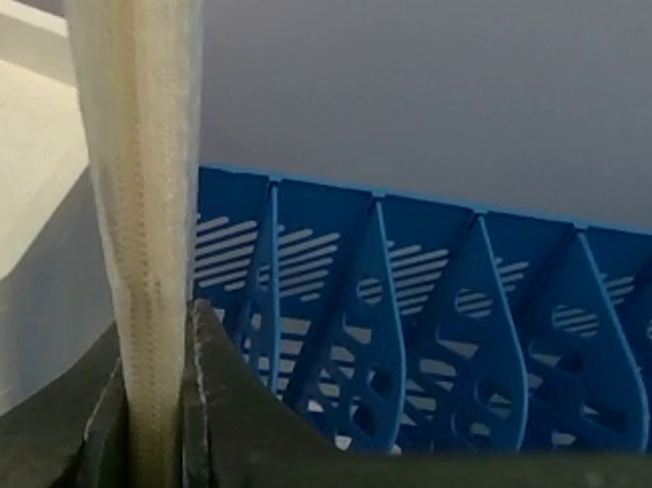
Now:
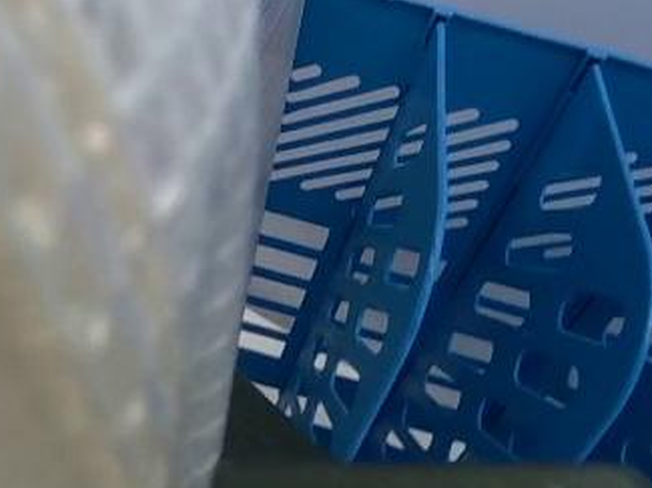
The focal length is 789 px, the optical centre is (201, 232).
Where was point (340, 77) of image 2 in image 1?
[215, 218]
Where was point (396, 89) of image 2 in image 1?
[253, 222]
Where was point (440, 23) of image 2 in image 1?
[273, 185]
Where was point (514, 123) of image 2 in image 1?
[337, 235]
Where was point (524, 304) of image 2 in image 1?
[353, 364]
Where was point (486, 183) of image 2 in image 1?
[327, 271]
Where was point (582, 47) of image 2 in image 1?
[369, 190]
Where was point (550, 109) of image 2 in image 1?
[357, 227]
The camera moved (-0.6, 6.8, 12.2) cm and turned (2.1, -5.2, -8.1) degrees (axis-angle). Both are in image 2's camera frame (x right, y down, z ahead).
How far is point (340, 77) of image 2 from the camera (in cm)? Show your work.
Match in image 1: (215, 218)
Lens distortion: small
With the camera's turn undone = (215, 218) rotated by (-2.1, 5.2, 8.1) degrees = (287, 254)
Disparity in y = 254 - 77 = 177 px
Pixels from centre = 254 - 232 = 22 px
Depth = (focal length * move down - pixels from centre * move ahead) / disparity = (789 * 6.8 - 22 * 12.2) / 177 = (5365.2 - 268.4) / 177 = 5096.8 / 177 = 28.8 cm
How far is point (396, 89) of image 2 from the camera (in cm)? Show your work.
Match in image 1: (253, 222)
Lens distortion: small
With the camera's turn undone = (253, 222) rotated by (-2.1, 5.2, 8.1) degrees = (324, 263)
Disparity in y = 263 - 89 = 174 px
Pixels from centre = 263 - 232 = 31 px
Depth = (focal length * move down - pixels from centre * move ahead) / disparity = (789 * 6.8 - 31 * 12.2) / 174 = (5365.2 - 378.2) / 174 = 4987 / 174 = 28.7 cm
